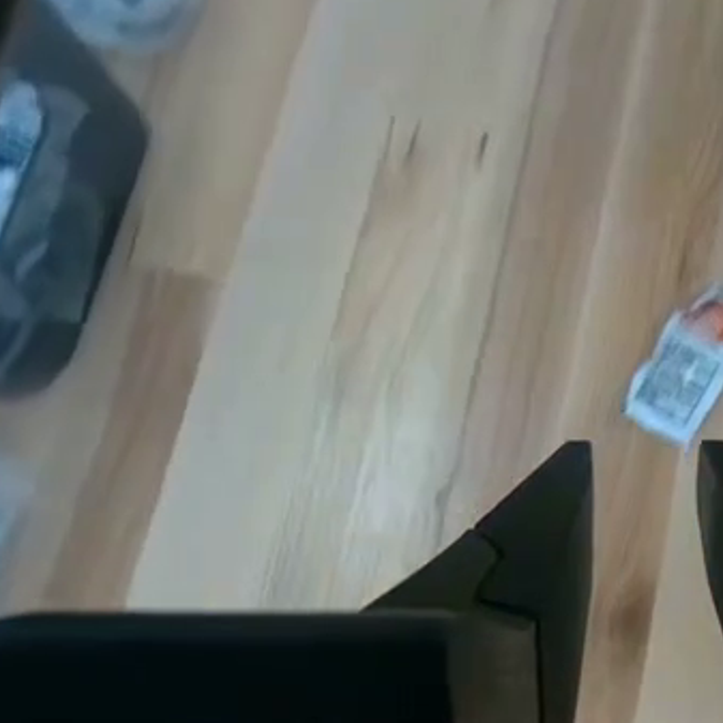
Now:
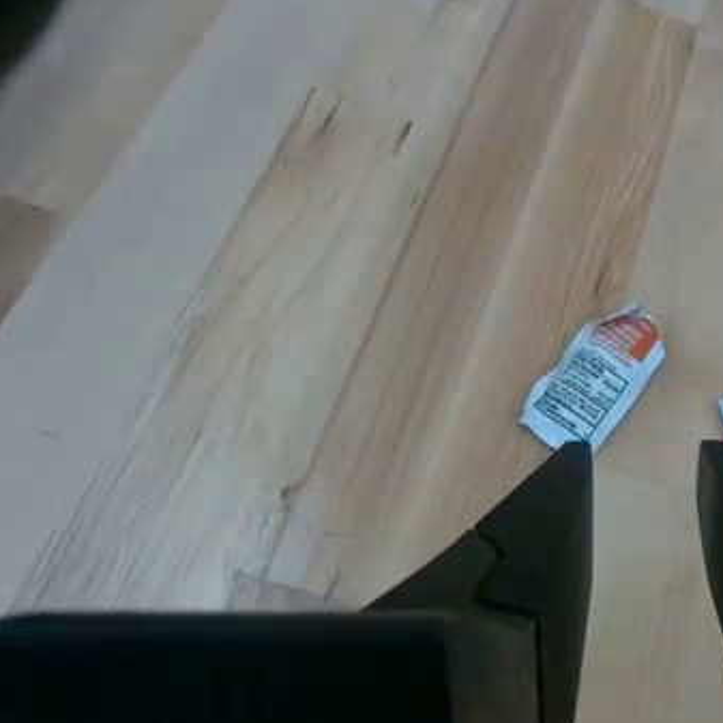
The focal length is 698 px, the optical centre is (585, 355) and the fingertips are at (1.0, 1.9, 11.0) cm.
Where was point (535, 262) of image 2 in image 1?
[619, 258]
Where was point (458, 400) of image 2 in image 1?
[568, 400]
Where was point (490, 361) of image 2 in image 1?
[591, 360]
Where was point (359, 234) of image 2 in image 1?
[460, 253]
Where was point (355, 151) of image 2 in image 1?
[442, 171]
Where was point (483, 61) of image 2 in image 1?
[544, 53]
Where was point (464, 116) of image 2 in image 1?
[534, 118]
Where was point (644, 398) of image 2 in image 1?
out of view
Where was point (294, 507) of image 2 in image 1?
[448, 505]
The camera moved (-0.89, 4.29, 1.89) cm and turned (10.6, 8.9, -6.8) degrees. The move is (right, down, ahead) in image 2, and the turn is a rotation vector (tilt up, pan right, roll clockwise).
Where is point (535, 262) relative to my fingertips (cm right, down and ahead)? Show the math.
In image 1: (619, 258)
Lens distortion: small
Without the rotation = (619, 258) rotated by (-10.6, -8.9, 6.8) degrees = (514, 386)
Shift in y = 386 - 262 = 124 px
Pixels from centre = 386 - 355 = 31 px
Depth = (focal length · move down - pixels from centre · move ahead) / shift = (698 · 4.29 - 31 · 1.89) / 124 = (2994.42 - 58.59) / 124 = 2935.83 / 124 = 23.7 cm
Right of the camera = (x - centre x) · depth / focal length = (535 - 585) · 23.7 / 698 = -1.7 cm
Down from the camera = (y - centre y) · depth / focal length = (262 - 355) · 23.7 / 698 = -3.2 cm
From the fingertips = (right, down, depth) - fingertips = (-1.7, -3.2, 23.7) - (1.0, 1.9, 11.0) = (-2.7, -5.1, 12.7) cm
Would the fingertips close on that exact spot? no
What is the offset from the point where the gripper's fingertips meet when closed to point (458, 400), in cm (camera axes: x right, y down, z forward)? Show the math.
In image 1: (568, 400)
Lens distortion: small
Without the rotation = (568, 400) rotated by (-10.6, -8.9, 6.8) degrees = (443, 526)
Shift in y = 526 - 400 = 126 px
Pixels from centre = 526 - 355 = 171 px
Depth = (focal length · move down - pixels from centre · move ahead) / shift = (698 · 4.29 - 171 · 1.89) / 126 = (2994.42 - 323.19) / 126 = 2671.23 / 126 = 21.2 cm
Right of the camera = (x - centre x) · depth / focal length = (458 - 585) · 21.2 / 698 = -3.9 cm
Down from the camera = (y - centre y) · depth / focal length = (400 - 355) · 21.2 / 698 = 1.4 cm
From the fingertips = (right, down, depth) - fingertips = (-3.9, 1.4, 21.2) - (1.0, 1.9, 11.0) = (-4.9, -0.5, 10.2) cm
Would the fingertips close on that exact spot? no
